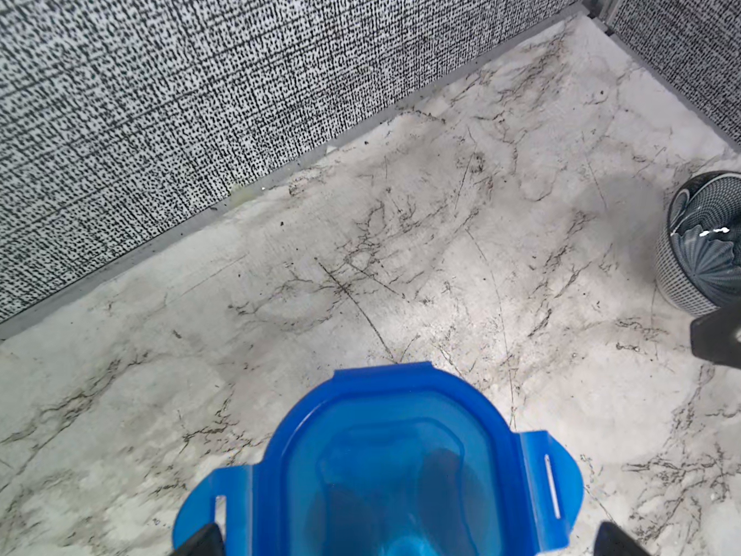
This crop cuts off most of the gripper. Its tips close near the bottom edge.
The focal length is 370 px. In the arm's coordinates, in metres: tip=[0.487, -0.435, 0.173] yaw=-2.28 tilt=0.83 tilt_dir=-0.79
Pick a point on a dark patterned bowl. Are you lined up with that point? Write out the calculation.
Dark patterned bowl: pixel (736, 247)
Going straight down, the gripper lands at: (398, 536)
Error right in the picture ≈ 0.276 m
Error up in the picture ≈ 0.173 m
Picture right, in the arm's axes = (cos(yaw), sin(yaw)) = (cos(-2.28), sin(-2.28)) = (-0.651, -0.759)
Picture up, in the arm's axes = (-sin(yaw), cos(yaw)) = (0.759, -0.651)
Move = error right × picture right + error up × picture up = 0.276 × (-0.651, -0.759) + 0.173 × (0.759, -0.651) = (-0.048, -0.322) m
Goal = tip + move = (0.487, -0.435) + (-0.048, -0.322) = (0.439, -0.757) m
Length of the move = √((-0.048)² + (-0.322)²) = 0.326 m
Lined up (within 0.02 m)? 0.326 ≥ 0.02, so no
